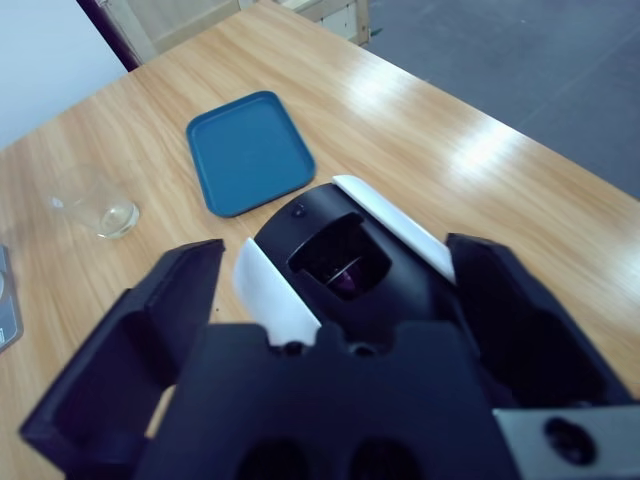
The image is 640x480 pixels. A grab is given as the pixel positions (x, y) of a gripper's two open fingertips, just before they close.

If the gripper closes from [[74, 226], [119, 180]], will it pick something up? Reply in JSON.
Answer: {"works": true}

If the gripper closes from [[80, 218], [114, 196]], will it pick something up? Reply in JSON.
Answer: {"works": false, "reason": "too_narrow"}

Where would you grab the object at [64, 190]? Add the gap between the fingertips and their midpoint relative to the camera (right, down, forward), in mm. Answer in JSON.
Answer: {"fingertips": [[67, 222], [115, 177]], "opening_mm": 90, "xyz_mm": [-338, -79, 420]}

